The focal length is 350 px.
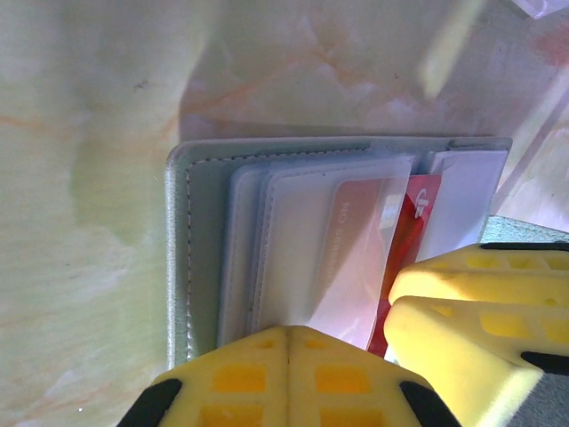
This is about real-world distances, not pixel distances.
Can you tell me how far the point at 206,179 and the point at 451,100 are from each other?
0.096 metres

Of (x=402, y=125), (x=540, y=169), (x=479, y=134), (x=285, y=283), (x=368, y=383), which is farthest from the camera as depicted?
(x=540, y=169)

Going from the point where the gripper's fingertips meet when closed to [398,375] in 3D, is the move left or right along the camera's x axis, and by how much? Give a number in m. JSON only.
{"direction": "right", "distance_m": 0.020}

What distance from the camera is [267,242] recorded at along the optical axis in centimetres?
7.8

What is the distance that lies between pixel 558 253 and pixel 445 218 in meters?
0.037

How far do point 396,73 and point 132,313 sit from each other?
0.300ft

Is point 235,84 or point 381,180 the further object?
point 381,180

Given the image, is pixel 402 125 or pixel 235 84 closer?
pixel 235 84

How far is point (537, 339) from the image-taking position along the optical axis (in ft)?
0.266

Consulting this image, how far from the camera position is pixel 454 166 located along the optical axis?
0.124m

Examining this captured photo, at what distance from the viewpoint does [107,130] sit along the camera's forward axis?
2.26 inches

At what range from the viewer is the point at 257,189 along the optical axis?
7.4 centimetres

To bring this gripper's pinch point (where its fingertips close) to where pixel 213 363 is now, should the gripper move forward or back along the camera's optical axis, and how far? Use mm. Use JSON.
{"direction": "back", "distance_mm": 25}

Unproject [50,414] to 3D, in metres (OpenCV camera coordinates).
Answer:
(-0.047, 0.040, 0.070)

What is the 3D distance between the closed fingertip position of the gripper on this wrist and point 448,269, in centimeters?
6.0

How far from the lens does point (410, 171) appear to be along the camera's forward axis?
105 millimetres

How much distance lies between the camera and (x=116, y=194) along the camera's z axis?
62mm

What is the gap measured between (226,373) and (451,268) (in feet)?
0.280

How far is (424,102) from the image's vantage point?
4.41 inches

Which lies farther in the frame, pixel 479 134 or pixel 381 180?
pixel 479 134

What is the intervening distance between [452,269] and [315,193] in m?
0.065

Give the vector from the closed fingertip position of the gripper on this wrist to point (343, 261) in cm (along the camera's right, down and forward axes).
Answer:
(1.6, -1.6, 0.4)

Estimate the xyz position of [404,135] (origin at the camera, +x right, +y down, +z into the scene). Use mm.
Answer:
(38, -25, 111)

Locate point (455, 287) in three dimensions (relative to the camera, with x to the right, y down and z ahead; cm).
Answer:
(5.7, 2.5, 11.5)

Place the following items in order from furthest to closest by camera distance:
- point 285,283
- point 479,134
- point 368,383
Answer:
point 479,134, point 285,283, point 368,383

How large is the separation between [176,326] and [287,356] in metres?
0.027

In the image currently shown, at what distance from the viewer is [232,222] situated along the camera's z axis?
7.4 centimetres
